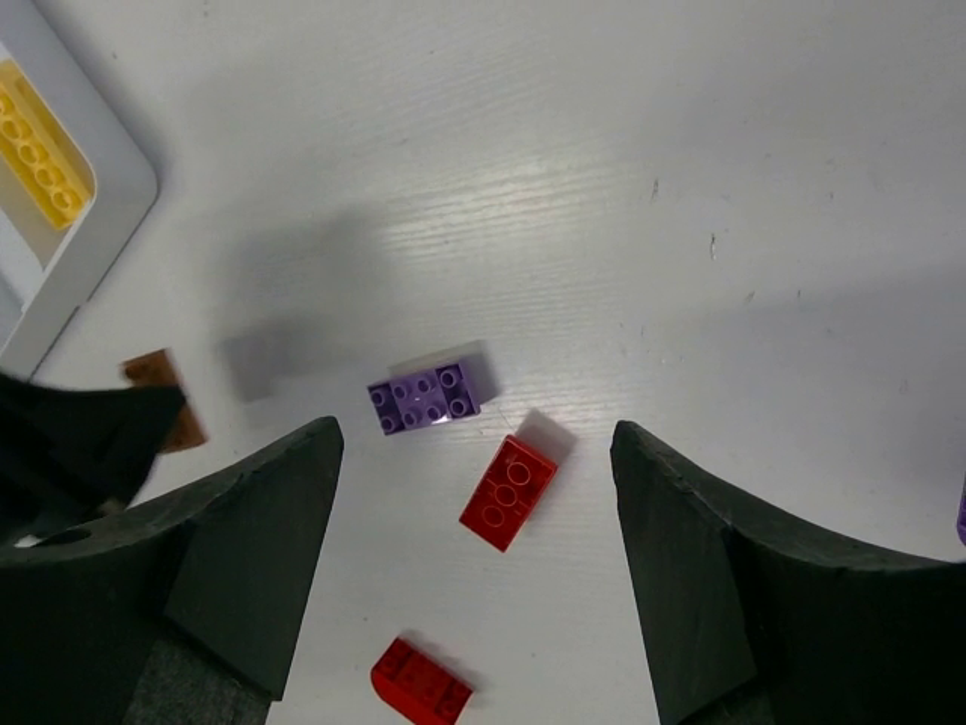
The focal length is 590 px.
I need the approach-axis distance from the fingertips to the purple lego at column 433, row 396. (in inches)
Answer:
4.4 inches more.
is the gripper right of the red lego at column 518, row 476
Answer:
no
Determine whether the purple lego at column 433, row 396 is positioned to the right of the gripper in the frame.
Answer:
no
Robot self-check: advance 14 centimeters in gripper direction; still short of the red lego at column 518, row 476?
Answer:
no
